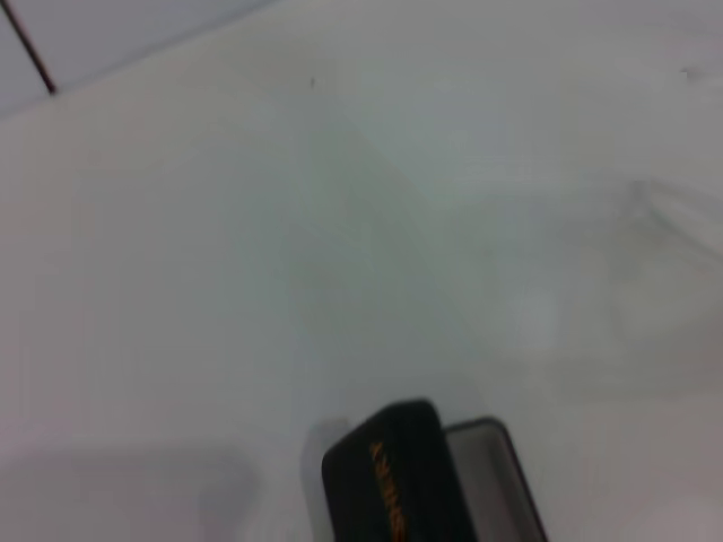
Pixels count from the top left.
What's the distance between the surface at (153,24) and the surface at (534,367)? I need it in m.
0.357
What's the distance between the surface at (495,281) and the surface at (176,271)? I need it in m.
0.194
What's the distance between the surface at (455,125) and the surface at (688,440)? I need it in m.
0.237
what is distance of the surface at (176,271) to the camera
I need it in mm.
425
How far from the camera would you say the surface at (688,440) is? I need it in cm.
37.2
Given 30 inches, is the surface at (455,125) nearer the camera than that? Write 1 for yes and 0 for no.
1
